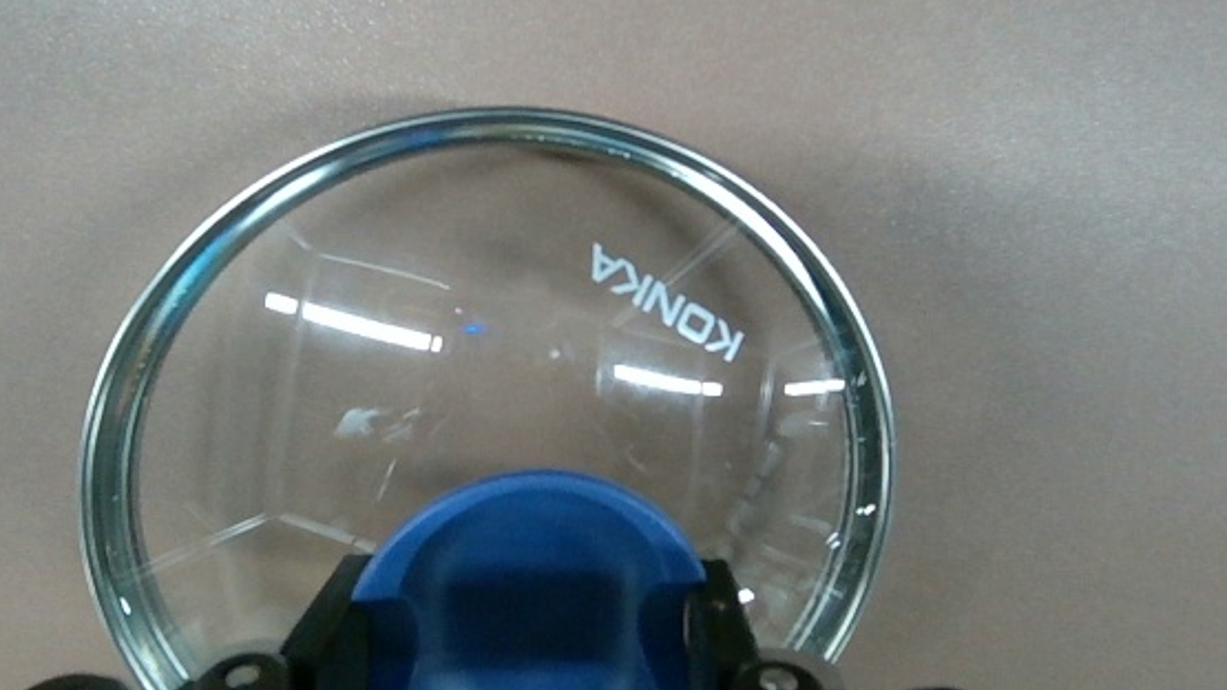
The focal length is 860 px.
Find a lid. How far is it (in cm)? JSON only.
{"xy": [465, 297], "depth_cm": 19.9}
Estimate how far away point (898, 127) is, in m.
0.208
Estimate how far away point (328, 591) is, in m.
0.143
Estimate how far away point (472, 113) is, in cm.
17.4
